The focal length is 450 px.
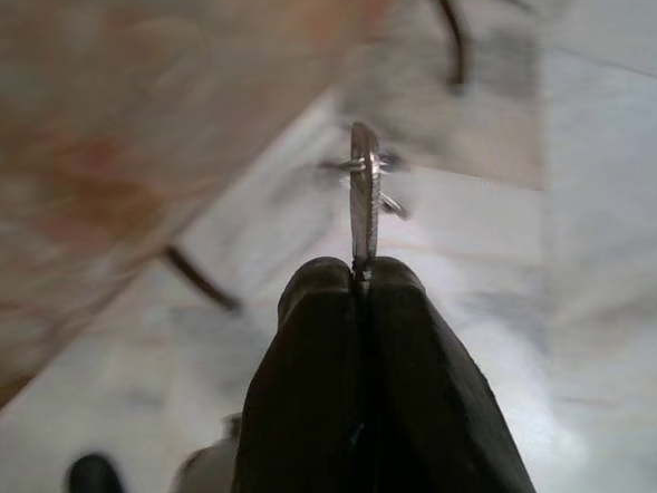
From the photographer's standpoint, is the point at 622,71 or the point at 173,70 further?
the point at 622,71

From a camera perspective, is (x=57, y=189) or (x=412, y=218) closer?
(x=57, y=189)

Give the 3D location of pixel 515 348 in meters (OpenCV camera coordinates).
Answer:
(0.287, 0.156, 0.676)

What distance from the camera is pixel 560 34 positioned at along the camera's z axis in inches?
32.36

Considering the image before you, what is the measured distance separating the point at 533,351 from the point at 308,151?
1.537ft

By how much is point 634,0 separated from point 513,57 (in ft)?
0.96

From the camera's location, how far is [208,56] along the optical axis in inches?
10.40

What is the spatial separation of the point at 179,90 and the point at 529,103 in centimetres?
70.6

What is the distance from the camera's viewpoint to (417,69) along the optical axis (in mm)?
771

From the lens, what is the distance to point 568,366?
67.3 cm

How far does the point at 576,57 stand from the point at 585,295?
45.7 centimetres

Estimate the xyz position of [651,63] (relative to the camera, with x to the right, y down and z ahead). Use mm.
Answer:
(627, -356, 836)

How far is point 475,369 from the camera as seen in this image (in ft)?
0.22

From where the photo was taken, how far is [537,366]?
67.1cm

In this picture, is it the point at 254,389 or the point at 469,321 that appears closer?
the point at 254,389

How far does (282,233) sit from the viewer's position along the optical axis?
68.9 centimetres

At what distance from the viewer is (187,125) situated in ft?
0.98
